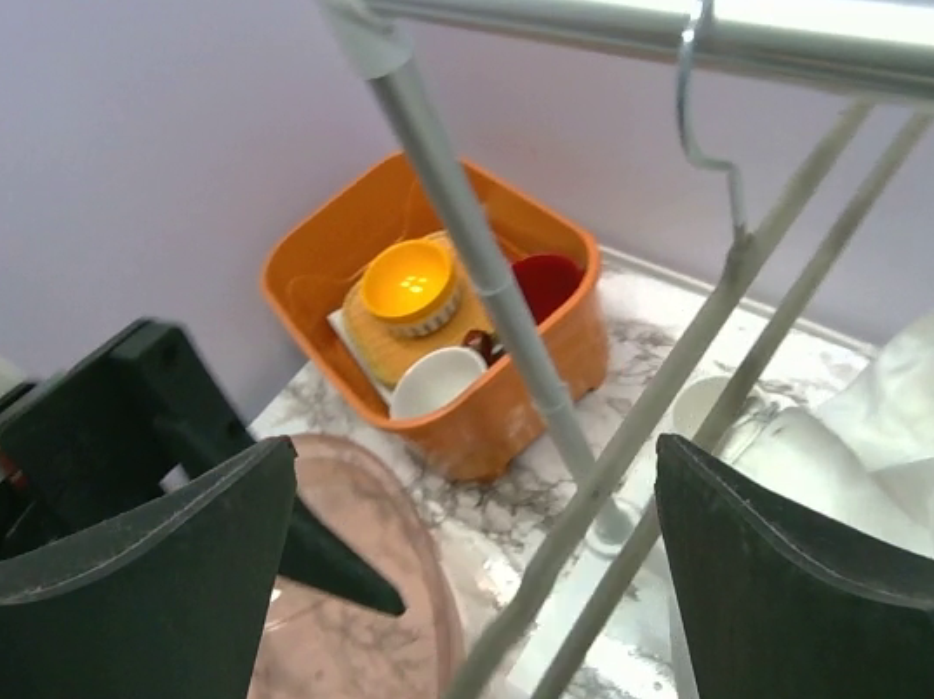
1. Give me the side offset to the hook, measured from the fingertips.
right 0.053 m
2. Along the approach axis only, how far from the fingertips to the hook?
0.079 m
